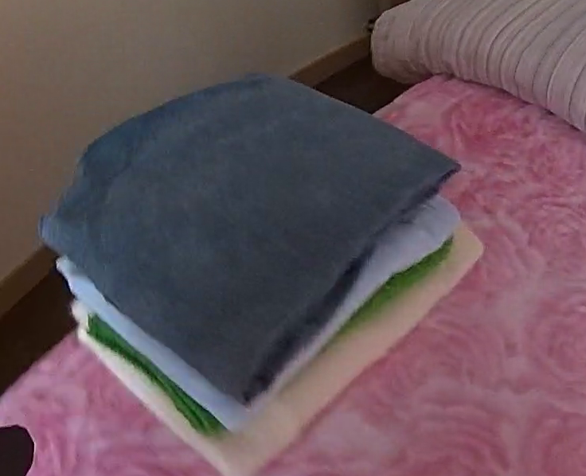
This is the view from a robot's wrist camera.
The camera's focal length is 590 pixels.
closest between the point at <399, 39> and the point at <31, 271>: The point at <399, 39>
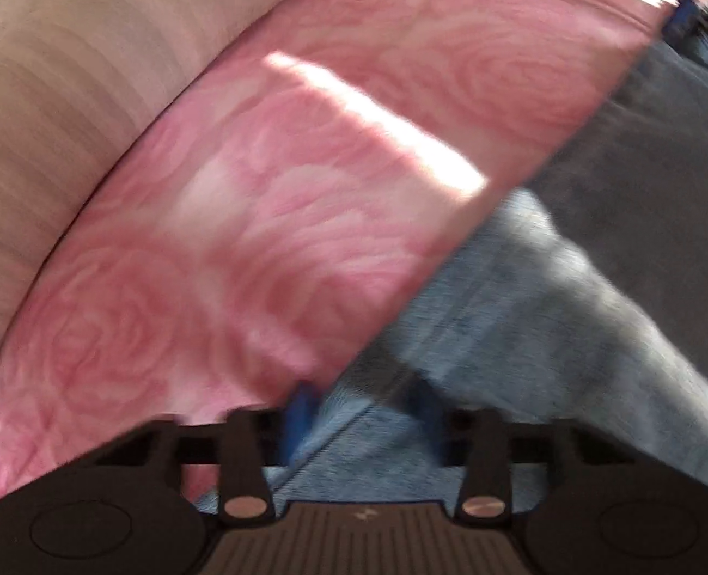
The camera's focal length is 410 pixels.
closest between the point at <677, 129> and the point at <590, 515>: The point at <590, 515>
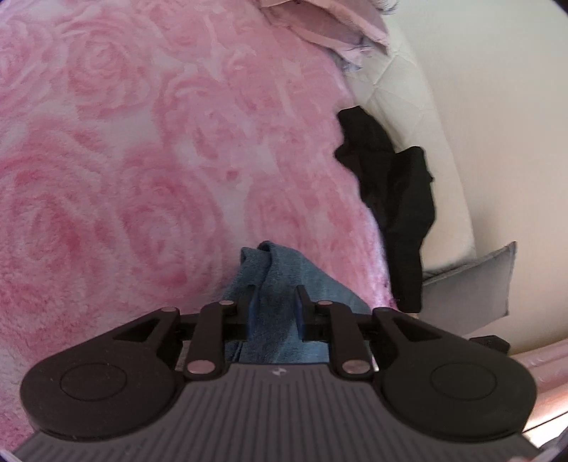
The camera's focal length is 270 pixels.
closest between the point at <217, 215> and the point at <401, 76>: The point at <217, 215>
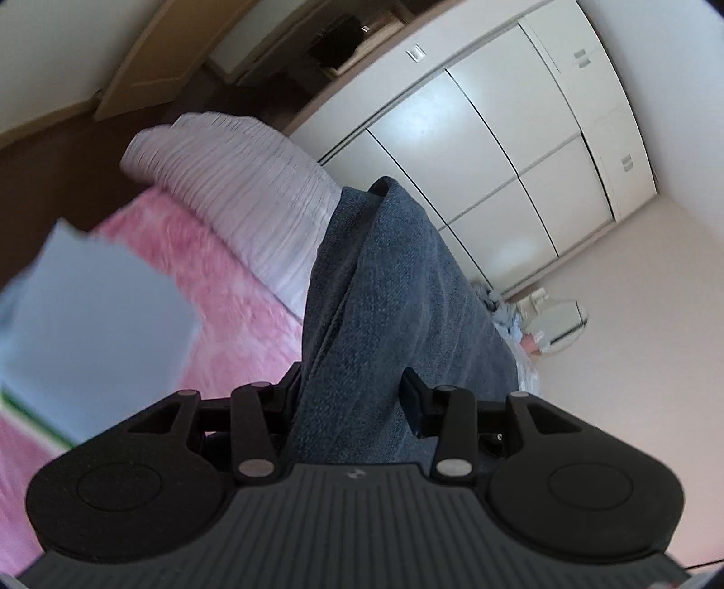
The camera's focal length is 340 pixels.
closest between the point at <229, 80> and the point at <633, 224>: The point at <633, 224>
